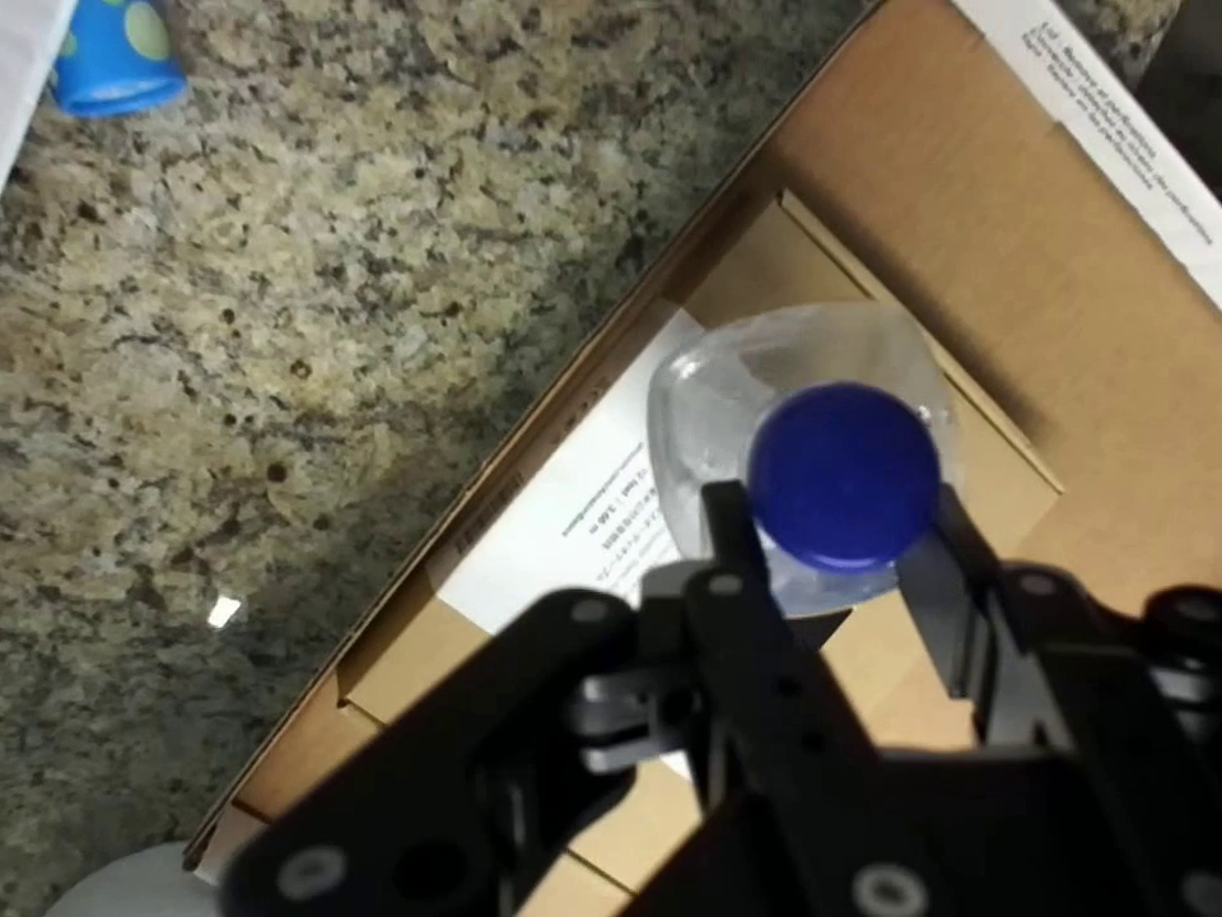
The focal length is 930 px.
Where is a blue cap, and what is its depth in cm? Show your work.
Pixel: (843, 475)
Endpoints: (749, 465), (938, 489)
Size in pixels = √((938 - 749)² + (489 - 465)²) = 191 px
Physical size ≈ 3.2 cm
Depth = focal length · physical size / size in pixels = 930 · 3.2 / 191 = 15.6 cm
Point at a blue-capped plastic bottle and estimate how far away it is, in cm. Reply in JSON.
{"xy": [797, 403], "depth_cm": 15.7}
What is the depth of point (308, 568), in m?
0.34
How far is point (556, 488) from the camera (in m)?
0.32
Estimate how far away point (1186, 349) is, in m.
0.39
